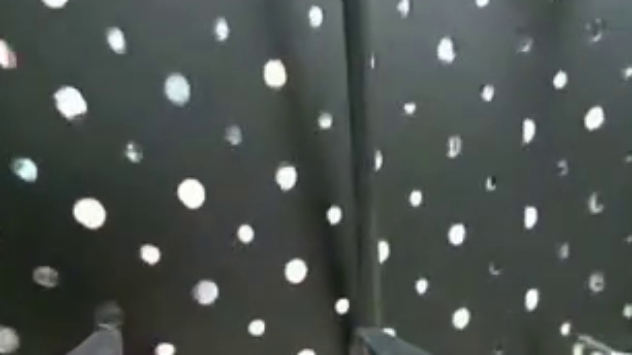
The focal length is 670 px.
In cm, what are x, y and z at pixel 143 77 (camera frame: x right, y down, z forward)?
(-4.2, -2.4, 16.1)

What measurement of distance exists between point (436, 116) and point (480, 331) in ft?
0.22

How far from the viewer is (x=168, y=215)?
0.541 feet

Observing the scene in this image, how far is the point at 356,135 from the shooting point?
18.1 cm

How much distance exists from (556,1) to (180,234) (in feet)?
0.43

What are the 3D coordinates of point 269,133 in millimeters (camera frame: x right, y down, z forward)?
(-13, -11, 177)

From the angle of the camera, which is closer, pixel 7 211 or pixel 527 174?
pixel 7 211

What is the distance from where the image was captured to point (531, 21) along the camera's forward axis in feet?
0.70

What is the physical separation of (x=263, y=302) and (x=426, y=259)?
52 millimetres

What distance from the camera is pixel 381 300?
0.639 ft

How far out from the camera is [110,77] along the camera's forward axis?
0.16 metres

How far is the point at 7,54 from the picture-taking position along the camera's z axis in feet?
0.47

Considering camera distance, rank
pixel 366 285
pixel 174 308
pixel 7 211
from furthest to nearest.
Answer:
pixel 366 285 → pixel 174 308 → pixel 7 211

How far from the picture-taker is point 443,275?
0.20 meters

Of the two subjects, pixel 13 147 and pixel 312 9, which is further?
pixel 312 9

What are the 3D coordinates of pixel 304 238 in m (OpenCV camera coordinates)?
(-0.004, 0.017, 0.183)

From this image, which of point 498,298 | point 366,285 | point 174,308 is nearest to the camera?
point 174,308

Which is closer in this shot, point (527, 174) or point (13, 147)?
point (13, 147)

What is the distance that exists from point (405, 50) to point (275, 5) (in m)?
0.04

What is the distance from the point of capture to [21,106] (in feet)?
0.48

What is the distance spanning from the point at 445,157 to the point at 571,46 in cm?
5.3

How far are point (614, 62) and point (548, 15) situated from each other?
0.096 ft

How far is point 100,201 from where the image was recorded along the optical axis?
156mm
